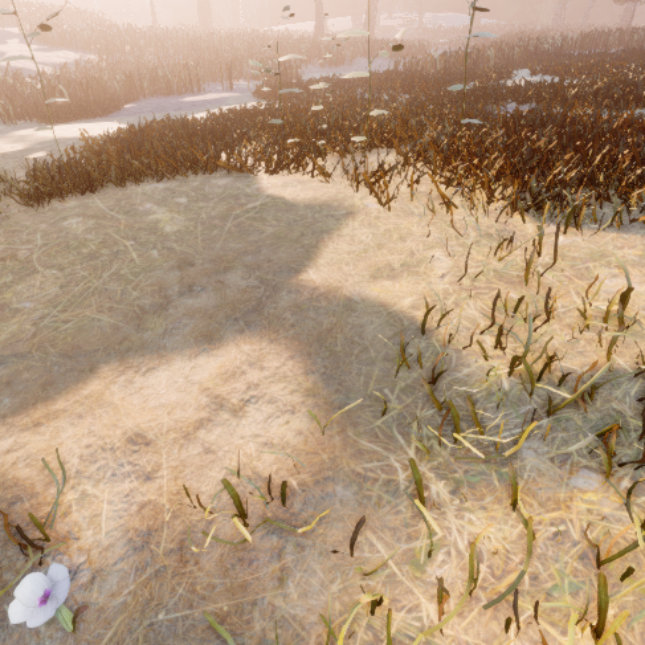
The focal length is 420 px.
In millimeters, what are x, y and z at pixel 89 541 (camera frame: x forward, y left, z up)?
(2290, 1267, -1177)

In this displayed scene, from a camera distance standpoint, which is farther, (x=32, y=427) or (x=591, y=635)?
(x=32, y=427)

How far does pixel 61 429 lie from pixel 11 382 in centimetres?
71

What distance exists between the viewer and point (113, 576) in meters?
2.16

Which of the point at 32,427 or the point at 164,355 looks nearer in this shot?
the point at 32,427

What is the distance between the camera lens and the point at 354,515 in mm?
2310

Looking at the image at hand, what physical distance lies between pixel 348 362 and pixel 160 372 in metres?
1.43

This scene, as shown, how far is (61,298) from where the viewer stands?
3.80 m

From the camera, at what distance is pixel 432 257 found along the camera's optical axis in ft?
12.8

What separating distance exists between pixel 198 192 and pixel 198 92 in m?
15.4

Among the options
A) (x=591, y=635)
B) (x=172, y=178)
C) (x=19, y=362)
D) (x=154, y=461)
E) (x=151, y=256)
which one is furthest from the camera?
(x=172, y=178)

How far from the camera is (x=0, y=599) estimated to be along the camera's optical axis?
205 centimetres

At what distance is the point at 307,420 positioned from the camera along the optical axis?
2804 millimetres

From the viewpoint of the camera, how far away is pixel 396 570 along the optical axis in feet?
6.87

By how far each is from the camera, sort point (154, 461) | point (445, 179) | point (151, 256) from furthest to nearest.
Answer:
1. point (445, 179)
2. point (151, 256)
3. point (154, 461)

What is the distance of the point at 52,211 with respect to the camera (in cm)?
528

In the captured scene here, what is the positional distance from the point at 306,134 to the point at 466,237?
406 cm

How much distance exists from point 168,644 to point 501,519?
164cm

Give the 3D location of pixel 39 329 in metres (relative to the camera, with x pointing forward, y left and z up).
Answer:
(3.50, 2.45, -0.05)

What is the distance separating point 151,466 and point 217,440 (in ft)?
1.38

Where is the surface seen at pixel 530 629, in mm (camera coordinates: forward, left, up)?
(1870, -829, -1232)

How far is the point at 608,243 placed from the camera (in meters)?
3.98

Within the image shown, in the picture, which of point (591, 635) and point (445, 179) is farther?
point (445, 179)
